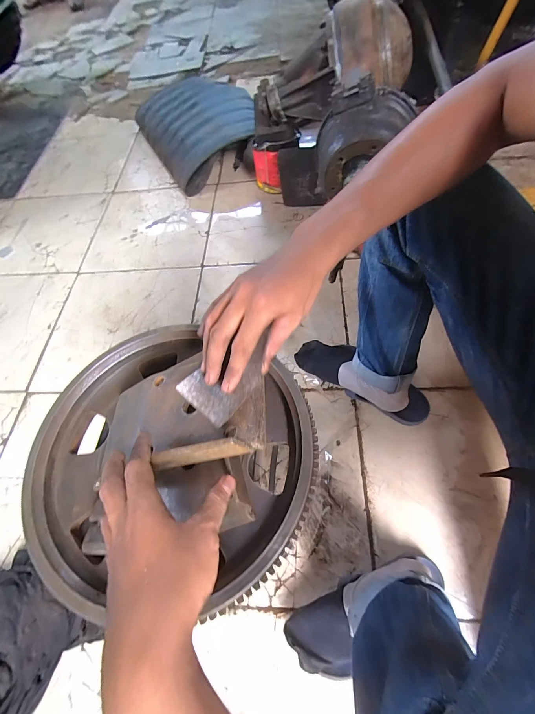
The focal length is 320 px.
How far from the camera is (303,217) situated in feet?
3.325

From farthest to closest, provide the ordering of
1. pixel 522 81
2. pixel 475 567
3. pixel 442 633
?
1. pixel 475 567
2. pixel 442 633
3. pixel 522 81

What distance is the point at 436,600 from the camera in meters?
0.380

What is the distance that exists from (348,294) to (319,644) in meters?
0.712

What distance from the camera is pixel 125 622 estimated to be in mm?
157

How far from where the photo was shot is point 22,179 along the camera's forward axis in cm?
123.0

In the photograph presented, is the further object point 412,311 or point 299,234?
point 412,311

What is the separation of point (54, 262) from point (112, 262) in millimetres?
196

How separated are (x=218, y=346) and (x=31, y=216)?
1.227m

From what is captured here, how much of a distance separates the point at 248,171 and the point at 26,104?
3.840ft

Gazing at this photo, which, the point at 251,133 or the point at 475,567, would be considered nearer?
the point at 475,567

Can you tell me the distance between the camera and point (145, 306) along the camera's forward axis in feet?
2.896

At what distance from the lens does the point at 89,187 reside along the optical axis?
1.181 m

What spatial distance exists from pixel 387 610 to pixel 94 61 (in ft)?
7.869

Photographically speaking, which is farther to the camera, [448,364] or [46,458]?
[448,364]

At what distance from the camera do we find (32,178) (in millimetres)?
1202

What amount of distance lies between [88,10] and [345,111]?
2355mm

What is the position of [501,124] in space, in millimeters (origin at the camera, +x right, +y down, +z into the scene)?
(207, -206, 279)

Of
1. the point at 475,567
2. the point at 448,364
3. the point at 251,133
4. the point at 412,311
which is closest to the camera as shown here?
the point at 412,311

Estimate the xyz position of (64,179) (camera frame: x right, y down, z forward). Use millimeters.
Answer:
(-775, -679, 1204)

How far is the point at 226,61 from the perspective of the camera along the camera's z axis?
149.7cm

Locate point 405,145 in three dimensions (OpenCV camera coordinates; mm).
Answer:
(128, -196, 292)

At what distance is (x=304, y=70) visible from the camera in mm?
770
